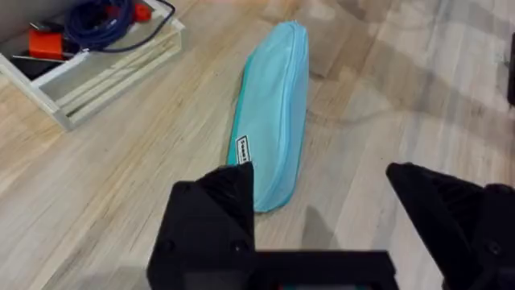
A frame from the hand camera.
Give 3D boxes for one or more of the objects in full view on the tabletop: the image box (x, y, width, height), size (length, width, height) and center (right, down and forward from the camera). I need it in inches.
1. light blue pencil case: [228, 22, 81, 190]; [8.4, 3.0, 3.9]; [0.6, -1.4, 13.0] in

